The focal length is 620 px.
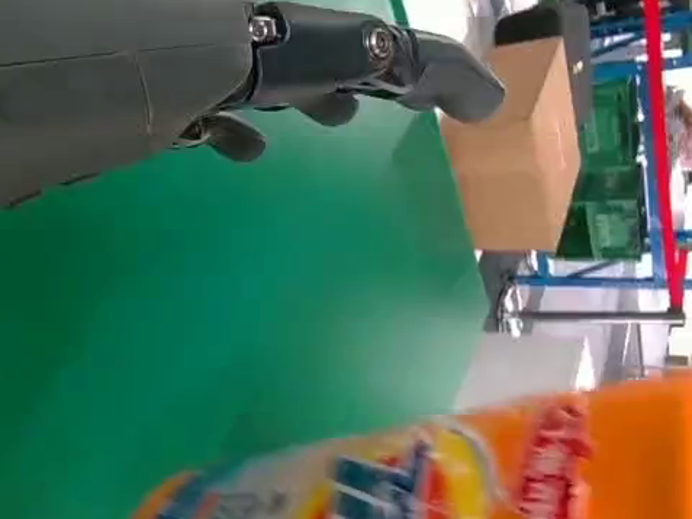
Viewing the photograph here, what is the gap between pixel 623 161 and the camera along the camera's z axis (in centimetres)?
249.1

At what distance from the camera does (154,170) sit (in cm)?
40.4

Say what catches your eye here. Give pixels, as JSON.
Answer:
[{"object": "bottle", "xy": [591, 509]}]

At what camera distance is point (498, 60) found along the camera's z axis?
862 mm

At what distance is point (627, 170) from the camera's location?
98.52 inches
